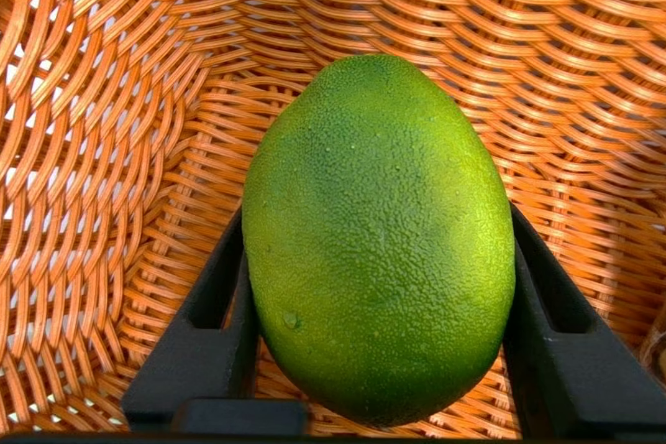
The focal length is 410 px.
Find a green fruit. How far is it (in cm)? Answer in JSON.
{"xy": [379, 231], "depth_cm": 8.1}
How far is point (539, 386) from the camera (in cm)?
8.5
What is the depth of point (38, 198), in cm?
11.1
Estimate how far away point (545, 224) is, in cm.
15.8
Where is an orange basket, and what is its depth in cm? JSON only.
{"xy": [114, 94], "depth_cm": 12.4}
